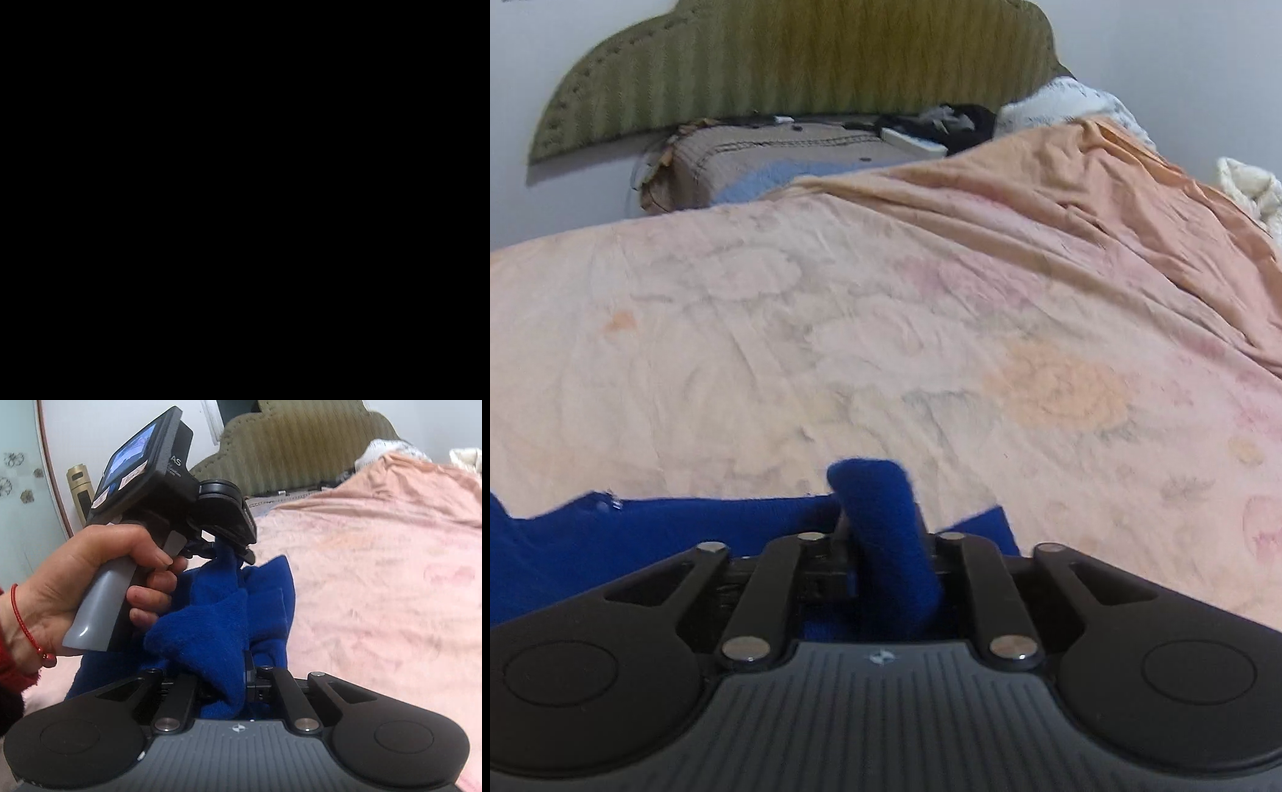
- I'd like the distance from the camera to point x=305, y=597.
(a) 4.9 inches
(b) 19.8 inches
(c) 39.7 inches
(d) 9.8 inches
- d
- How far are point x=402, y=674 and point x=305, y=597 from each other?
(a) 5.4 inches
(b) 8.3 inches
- a
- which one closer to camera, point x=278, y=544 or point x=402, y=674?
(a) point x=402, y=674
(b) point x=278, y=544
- a
